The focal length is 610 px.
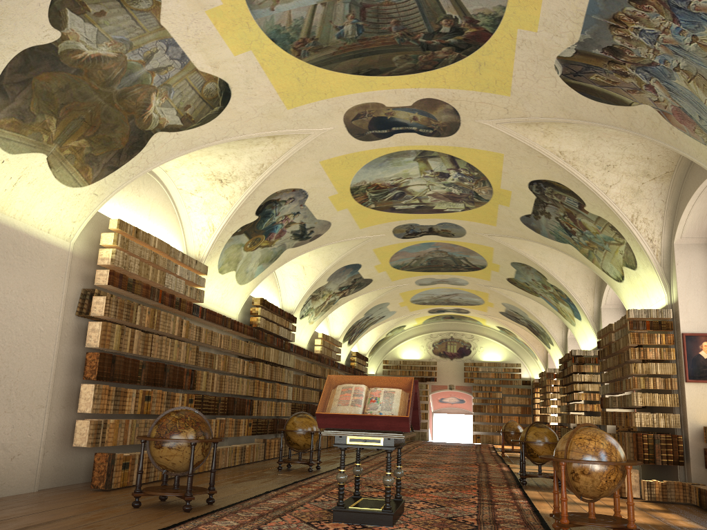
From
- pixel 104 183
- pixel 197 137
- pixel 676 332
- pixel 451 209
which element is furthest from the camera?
pixel 451 209

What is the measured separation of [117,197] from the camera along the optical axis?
12376mm

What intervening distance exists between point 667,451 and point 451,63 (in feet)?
28.1

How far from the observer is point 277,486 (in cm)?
1183

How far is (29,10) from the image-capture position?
7.72m

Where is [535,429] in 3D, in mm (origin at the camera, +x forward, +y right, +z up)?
(14299, 4250, -3560)

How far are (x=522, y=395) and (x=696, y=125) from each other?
30453 millimetres

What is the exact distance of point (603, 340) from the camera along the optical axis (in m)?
15.6

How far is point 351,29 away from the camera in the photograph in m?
9.86

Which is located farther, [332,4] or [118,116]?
[118,116]

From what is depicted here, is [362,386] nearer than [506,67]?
Yes

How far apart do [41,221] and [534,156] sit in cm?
966

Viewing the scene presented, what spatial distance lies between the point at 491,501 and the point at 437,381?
2792cm

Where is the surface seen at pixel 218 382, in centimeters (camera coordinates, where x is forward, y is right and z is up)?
(1562, -344, -269)

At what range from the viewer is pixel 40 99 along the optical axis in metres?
8.81

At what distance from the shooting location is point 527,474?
46.2ft

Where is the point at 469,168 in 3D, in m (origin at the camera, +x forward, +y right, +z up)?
(14.91, 2.82, 2.64)

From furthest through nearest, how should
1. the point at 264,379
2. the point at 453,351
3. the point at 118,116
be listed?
the point at 453,351 → the point at 264,379 → the point at 118,116

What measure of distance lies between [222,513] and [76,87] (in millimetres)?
6538

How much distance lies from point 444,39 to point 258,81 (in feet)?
10.9

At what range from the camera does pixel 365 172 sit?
15435mm

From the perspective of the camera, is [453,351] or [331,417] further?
[453,351]

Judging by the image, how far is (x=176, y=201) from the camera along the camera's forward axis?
14.7 m
